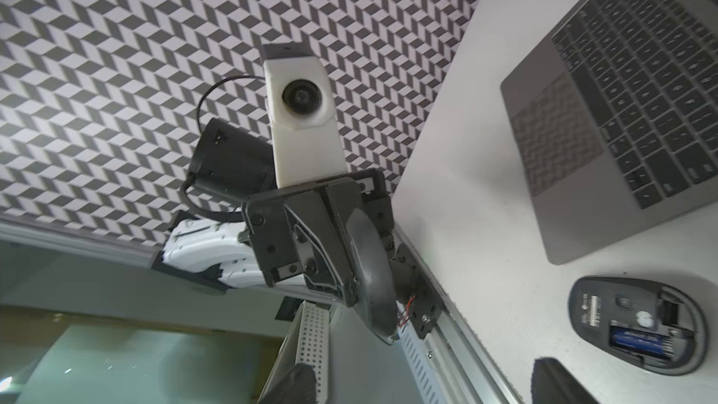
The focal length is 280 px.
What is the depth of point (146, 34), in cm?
46.9
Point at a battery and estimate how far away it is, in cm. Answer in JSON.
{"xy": [642, 342], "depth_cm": 20.0}
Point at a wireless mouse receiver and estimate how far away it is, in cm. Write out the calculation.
Pixel: (636, 318)
Edge pixels: (625, 360), (652, 281)
Size in the image = √((652 - 625)² + (360 - 281)²) = 83 px
Actual size ≈ 5.7 cm
Depth = focal length × actual size / size in the image = 280 × 5.7 / 83 = 19.2 cm
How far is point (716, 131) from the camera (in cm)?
20.7
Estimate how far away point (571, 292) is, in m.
0.252
